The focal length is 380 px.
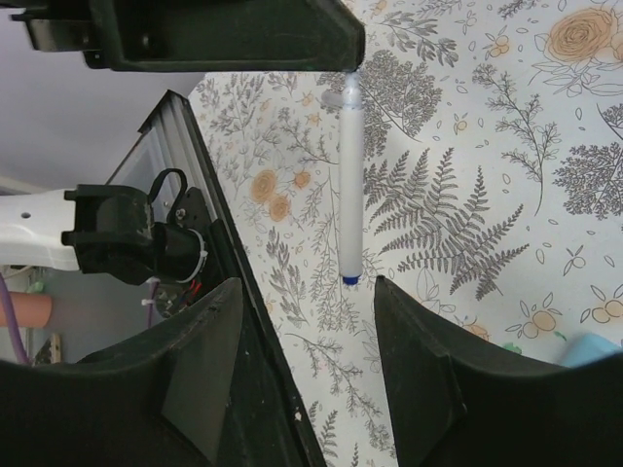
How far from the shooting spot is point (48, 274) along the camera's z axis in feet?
2.54

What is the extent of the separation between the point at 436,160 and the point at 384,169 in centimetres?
4.7

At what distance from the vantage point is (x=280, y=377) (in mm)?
353

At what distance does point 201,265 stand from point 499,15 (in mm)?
374

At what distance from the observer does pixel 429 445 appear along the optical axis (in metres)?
0.08

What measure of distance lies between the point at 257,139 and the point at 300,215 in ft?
0.42

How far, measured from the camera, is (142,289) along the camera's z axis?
53.7 cm

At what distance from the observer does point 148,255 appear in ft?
1.24

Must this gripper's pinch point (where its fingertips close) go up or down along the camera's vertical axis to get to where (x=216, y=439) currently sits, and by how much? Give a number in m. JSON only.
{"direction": "down", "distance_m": 0.040}

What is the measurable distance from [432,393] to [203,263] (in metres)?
0.40

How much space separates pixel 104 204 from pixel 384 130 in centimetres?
27.1

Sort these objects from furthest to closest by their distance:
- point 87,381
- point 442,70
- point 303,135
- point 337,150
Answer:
1. point 303,135
2. point 337,150
3. point 442,70
4. point 87,381

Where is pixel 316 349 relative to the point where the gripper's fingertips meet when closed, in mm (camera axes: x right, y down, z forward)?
(6, 78, 183)

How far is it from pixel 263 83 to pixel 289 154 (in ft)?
0.41

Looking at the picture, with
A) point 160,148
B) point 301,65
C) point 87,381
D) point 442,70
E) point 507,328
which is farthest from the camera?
point 160,148

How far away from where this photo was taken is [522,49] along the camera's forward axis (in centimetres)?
28.3

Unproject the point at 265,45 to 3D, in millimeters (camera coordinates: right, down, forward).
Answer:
(-16, -64, 127)

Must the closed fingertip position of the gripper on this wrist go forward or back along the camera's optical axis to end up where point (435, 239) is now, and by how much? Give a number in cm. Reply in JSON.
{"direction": "forward", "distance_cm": 14.1}

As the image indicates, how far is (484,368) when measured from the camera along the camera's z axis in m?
0.07

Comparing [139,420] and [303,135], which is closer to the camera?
[139,420]

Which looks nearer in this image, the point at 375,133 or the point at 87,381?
the point at 87,381

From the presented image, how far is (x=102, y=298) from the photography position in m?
0.61

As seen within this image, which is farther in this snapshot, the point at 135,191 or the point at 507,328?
the point at 135,191

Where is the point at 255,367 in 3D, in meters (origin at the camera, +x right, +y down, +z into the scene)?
(-0.055, 0.127, 0.374)

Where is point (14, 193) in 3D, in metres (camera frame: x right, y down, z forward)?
(-0.484, -0.073, 0.614)

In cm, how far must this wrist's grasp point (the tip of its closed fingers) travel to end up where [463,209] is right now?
18.0

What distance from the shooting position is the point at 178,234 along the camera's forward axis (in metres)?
0.42
